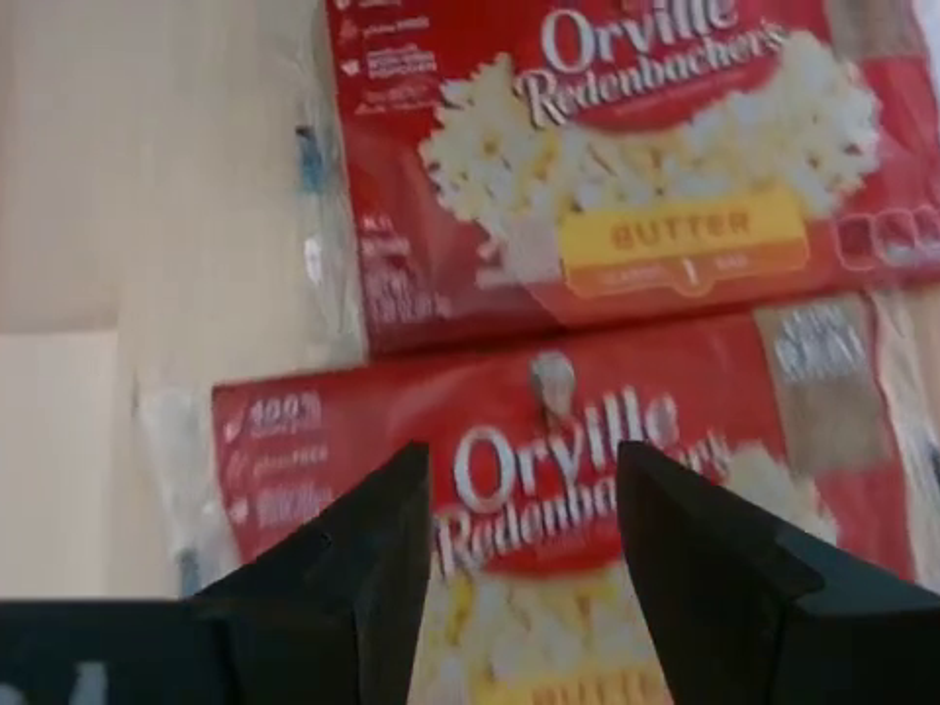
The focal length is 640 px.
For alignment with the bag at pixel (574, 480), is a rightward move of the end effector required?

Yes

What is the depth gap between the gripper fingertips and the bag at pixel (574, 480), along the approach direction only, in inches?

Approx. 1.7 in

